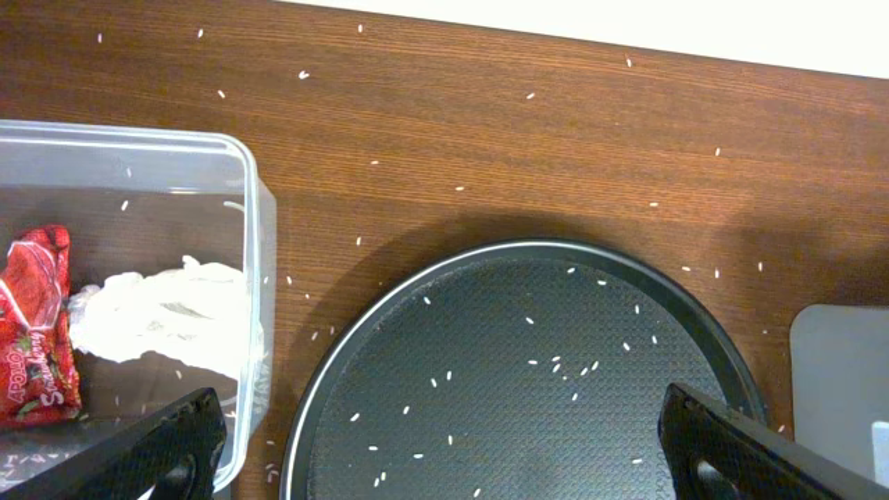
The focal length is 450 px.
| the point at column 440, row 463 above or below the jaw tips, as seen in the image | below |
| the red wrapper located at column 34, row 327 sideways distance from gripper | left 272 mm |
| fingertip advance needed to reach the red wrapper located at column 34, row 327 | 172 mm |
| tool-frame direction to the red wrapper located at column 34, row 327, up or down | down |
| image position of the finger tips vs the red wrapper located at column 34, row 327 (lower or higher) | lower |
